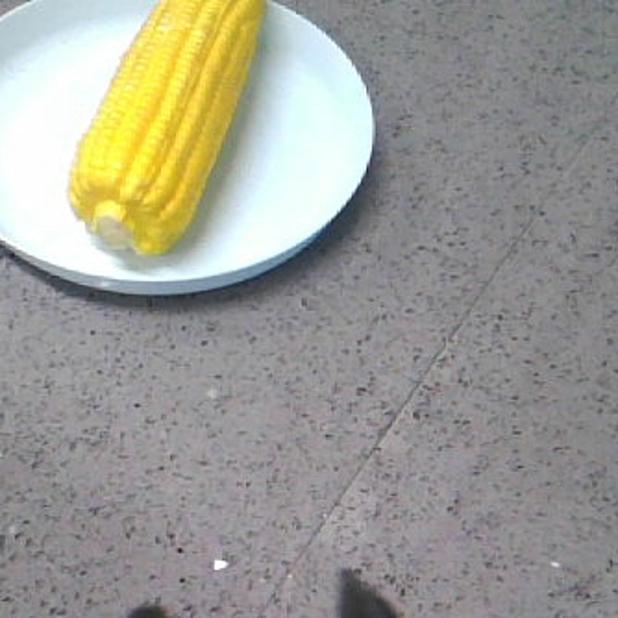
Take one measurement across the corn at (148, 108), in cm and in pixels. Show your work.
Actual size ≈ 4.8 cm
Endpoints: (108, 92), (223, 138)
Size in the image = sqrt((223 - 108)^2 + (138 - 92)^2) = 124 px
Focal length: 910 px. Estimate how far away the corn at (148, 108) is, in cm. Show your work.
Distance from the camera = focal length * actual size / size in the image = 910 * 4.8 / 124 = 35.2 cm
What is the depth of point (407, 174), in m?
0.40
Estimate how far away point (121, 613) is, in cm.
29.3
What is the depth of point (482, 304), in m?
0.37
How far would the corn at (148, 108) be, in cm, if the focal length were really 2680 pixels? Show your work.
Distance from the camera = focal length * actual size / size in the image = 2680 * 4.8 / 124 = 103.7 cm
